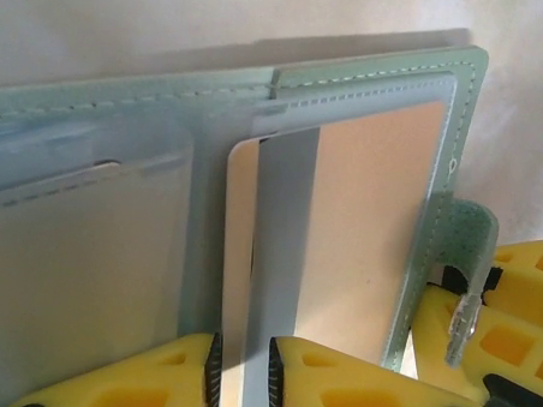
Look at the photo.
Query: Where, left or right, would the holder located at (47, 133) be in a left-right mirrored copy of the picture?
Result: Right
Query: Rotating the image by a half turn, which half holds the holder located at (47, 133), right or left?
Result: Right
